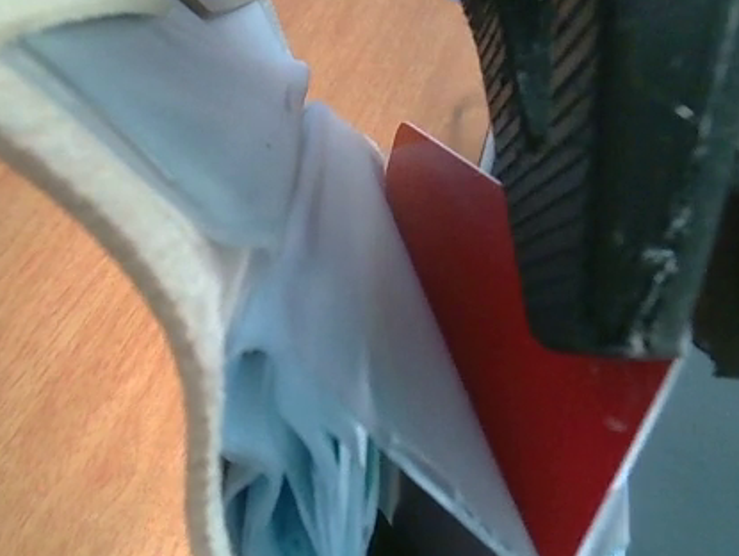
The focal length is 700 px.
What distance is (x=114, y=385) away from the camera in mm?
301

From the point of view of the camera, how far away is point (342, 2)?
603 mm

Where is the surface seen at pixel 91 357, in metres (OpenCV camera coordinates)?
(-0.126, 0.036, 0.304)

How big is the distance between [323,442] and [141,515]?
9.64 inches

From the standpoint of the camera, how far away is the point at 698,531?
0.40 m

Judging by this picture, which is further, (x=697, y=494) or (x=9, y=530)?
(x=697, y=494)

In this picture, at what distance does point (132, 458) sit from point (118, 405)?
2.5 centimetres

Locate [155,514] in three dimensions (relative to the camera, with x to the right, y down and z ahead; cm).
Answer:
(-8.8, 9.7, 27.6)

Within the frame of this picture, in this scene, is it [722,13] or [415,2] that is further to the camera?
[415,2]

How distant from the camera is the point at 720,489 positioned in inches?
16.95

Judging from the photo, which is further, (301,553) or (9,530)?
(9,530)

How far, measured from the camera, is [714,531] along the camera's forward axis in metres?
0.41

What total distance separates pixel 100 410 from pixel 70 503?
0.04 m

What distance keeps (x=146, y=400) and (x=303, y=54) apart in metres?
0.32

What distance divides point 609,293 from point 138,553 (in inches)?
10.47

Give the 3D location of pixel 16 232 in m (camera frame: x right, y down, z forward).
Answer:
(-0.172, -0.022, 0.325)

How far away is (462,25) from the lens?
67.4 centimetres

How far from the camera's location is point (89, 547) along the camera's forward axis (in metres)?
0.26

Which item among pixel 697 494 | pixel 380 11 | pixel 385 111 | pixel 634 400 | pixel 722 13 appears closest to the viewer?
pixel 722 13

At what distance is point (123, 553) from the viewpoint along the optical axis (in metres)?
0.26

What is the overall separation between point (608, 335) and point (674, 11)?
19 millimetres

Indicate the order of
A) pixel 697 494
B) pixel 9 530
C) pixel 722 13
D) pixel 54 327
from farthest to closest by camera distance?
1. pixel 697 494
2. pixel 54 327
3. pixel 9 530
4. pixel 722 13

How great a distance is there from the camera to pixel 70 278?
323mm
